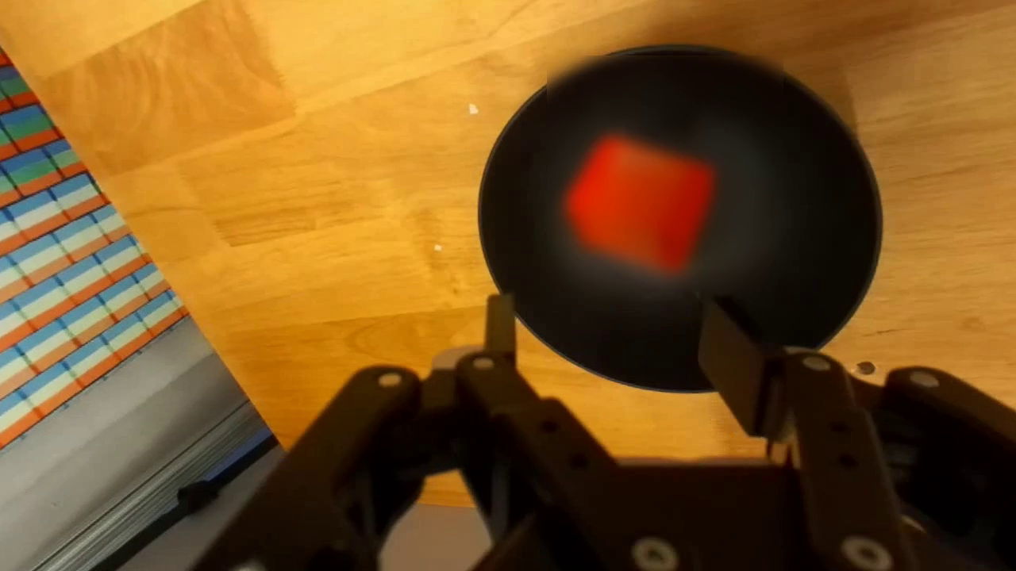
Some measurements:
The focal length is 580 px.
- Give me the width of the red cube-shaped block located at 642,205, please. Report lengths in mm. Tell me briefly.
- Probably around 70 millimetres.
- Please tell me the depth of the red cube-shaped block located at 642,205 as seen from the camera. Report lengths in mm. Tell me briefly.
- Depth: 299 millimetres.
